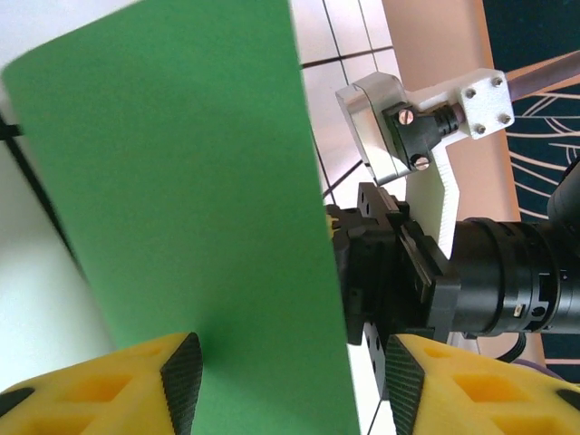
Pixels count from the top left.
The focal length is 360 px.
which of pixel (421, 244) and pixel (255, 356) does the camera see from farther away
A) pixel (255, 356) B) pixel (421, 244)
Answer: B)
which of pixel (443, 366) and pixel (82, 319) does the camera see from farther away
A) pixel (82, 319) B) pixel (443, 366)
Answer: A)
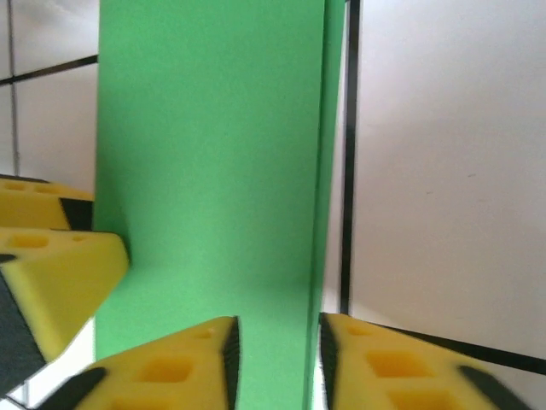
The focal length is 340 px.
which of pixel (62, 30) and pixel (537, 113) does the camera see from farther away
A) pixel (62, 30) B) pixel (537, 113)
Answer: A)
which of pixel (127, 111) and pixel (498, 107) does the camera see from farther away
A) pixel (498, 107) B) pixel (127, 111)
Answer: B)
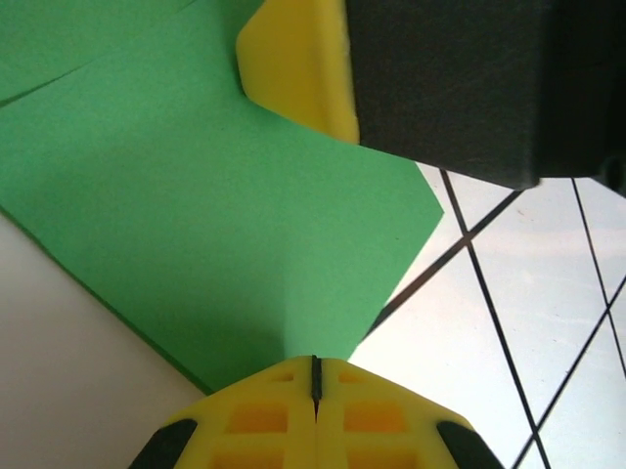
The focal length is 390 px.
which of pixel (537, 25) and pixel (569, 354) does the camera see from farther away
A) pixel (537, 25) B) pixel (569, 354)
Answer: B)
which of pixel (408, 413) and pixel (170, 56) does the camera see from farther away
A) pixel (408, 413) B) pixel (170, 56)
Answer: B)
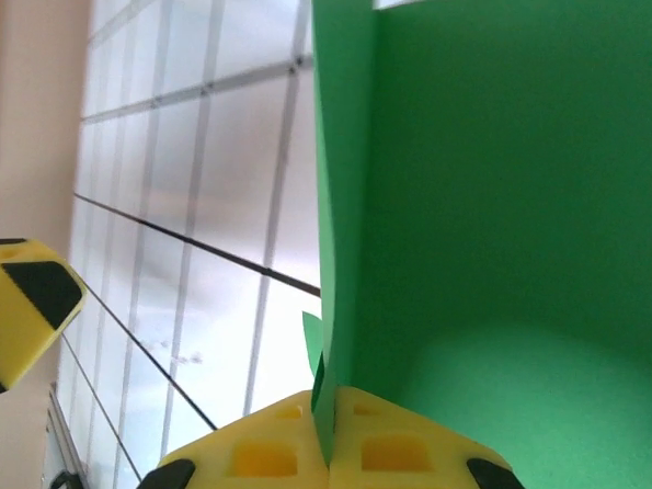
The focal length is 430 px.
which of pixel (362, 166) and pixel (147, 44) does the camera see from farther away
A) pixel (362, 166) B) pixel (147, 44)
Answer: B)
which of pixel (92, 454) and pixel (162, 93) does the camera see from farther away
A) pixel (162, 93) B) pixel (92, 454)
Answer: B)
